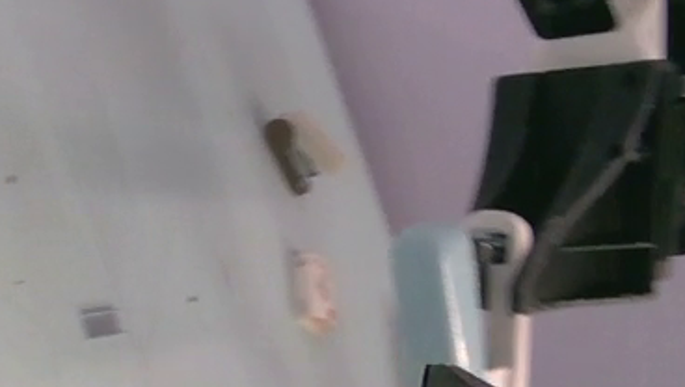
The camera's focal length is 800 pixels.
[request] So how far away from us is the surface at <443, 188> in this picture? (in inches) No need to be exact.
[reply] 34 inches.
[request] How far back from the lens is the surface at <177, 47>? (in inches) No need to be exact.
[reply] 23 inches.
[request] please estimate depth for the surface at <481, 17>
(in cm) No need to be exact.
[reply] 85 centimeters.
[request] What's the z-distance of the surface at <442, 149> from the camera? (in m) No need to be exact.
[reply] 0.86 meters.
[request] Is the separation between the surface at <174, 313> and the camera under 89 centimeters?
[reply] Yes.
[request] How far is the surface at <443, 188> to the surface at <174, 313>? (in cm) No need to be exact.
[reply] 45 centimeters.
